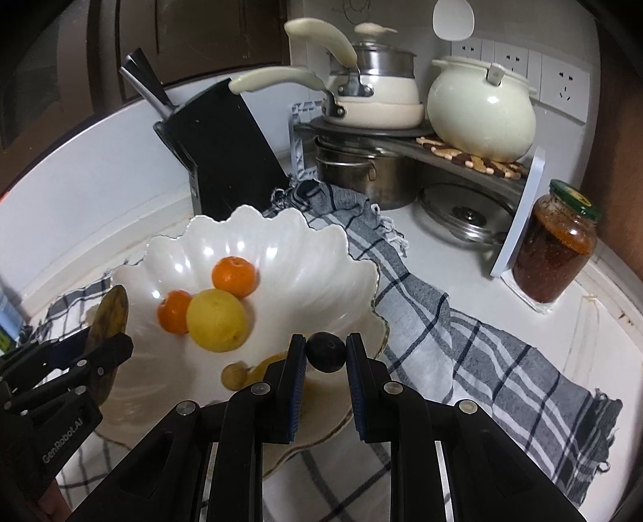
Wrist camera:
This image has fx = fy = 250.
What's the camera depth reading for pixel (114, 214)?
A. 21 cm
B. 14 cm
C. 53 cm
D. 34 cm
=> D.
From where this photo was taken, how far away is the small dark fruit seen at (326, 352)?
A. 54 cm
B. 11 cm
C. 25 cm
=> B.
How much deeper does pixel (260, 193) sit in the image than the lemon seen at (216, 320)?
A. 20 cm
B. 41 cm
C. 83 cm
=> A.
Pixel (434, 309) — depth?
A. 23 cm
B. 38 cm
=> A.
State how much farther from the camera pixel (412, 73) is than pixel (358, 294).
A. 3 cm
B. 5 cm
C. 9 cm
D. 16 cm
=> C.
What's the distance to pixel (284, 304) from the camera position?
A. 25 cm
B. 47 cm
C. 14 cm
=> A.
